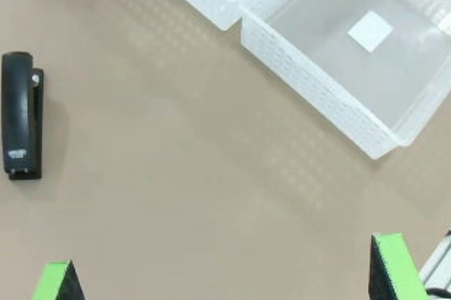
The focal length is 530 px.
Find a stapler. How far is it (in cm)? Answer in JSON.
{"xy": [19, 115], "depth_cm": 47.0}
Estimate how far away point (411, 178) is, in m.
0.52
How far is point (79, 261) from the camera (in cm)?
46.7
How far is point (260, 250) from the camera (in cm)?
48.0
